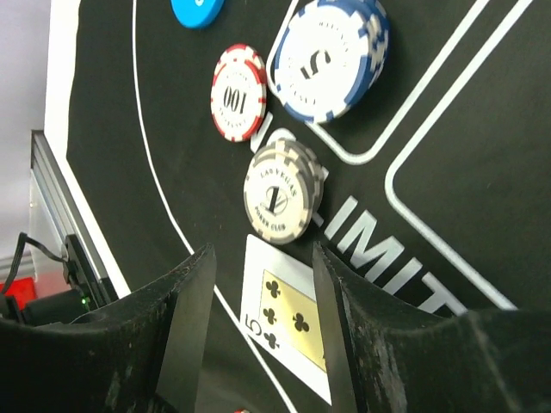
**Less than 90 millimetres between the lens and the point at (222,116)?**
nope

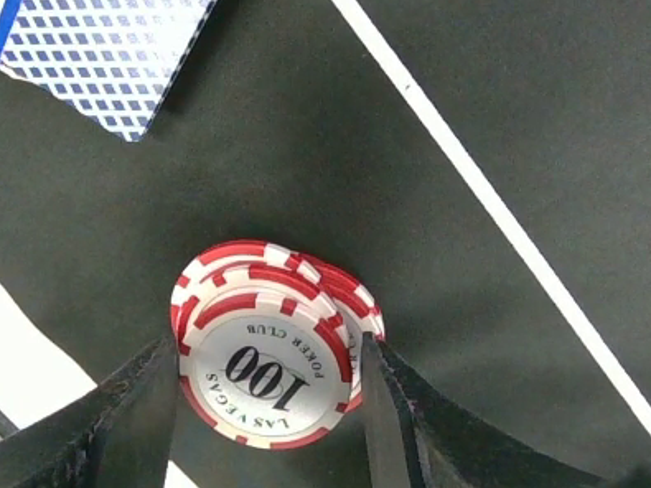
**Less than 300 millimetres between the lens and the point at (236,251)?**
yep

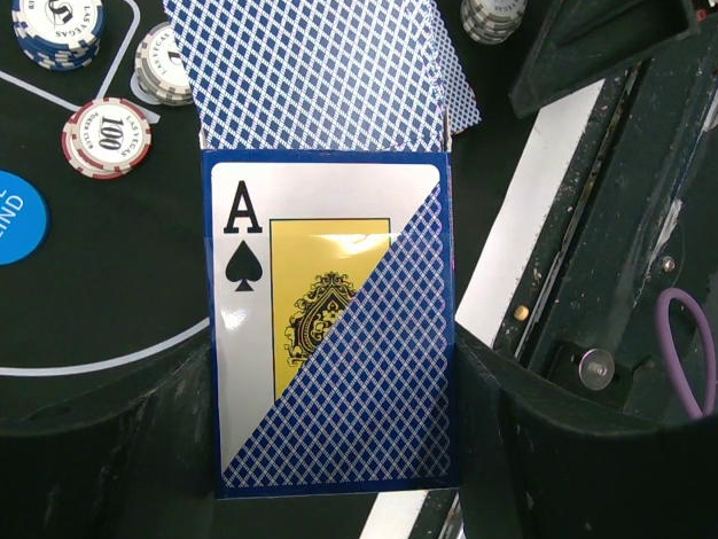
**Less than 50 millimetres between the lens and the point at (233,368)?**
nope

